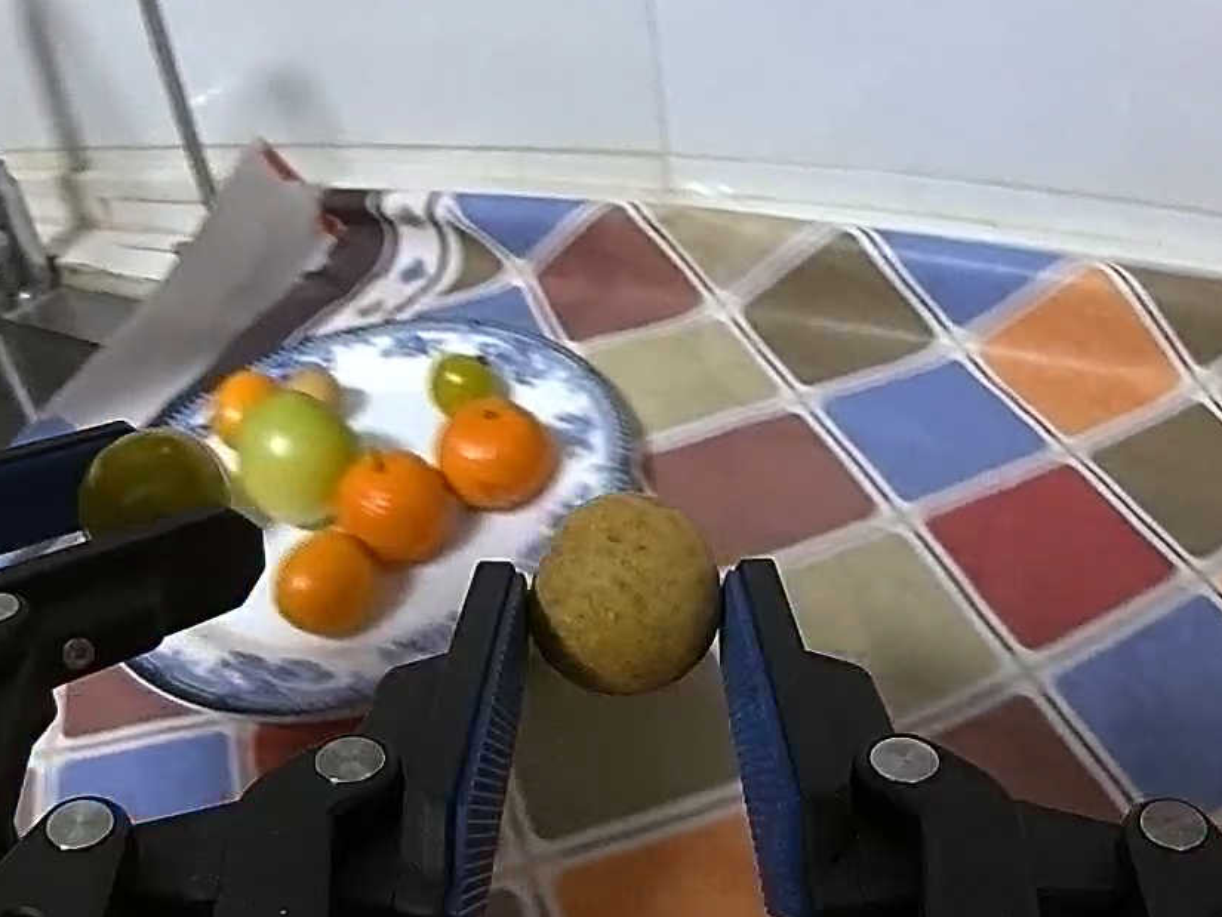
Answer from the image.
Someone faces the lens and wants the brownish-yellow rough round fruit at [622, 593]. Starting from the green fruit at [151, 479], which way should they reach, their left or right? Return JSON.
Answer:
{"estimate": "left"}
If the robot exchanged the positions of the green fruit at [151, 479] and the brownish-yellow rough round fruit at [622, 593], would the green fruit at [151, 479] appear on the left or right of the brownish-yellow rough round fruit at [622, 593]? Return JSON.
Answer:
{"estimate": "right"}
